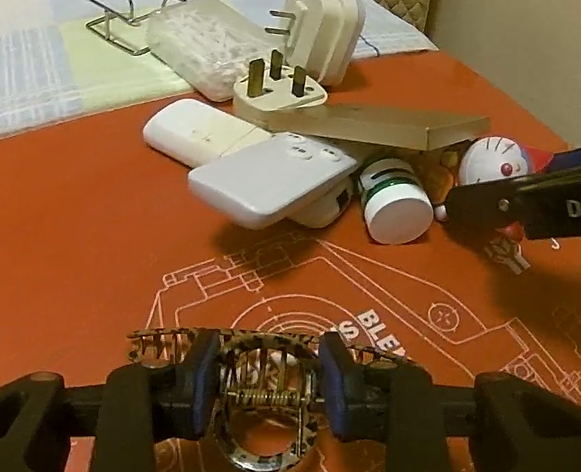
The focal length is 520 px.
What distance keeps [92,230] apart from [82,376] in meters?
0.07

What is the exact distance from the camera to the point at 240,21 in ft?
1.06

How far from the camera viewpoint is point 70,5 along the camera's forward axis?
38.1 cm

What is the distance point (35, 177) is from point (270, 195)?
0.13 meters

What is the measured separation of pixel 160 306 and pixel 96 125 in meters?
0.13

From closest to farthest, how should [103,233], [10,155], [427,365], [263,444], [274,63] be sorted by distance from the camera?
[263,444]
[427,365]
[103,233]
[10,155]
[274,63]

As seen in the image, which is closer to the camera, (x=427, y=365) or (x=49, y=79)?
(x=427, y=365)

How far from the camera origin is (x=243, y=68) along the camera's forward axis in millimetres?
301

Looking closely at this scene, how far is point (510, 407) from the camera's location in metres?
0.08

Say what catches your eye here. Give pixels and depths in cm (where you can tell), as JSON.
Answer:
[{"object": "red mat", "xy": [23, 248], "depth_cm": 21.3}, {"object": "wire stand", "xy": [113, 13]}]

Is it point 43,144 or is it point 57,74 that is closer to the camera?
point 43,144

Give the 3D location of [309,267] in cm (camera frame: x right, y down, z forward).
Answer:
(0.8, 1.4, 23.1)

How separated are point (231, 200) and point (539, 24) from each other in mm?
831

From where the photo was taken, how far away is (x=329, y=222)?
0.24 meters

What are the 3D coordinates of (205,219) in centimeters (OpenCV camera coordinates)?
(-4.0, -0.8, 24.2)

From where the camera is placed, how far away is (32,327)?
188mm

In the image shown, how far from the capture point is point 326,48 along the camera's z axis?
1.018ft

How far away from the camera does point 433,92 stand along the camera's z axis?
0.36 m
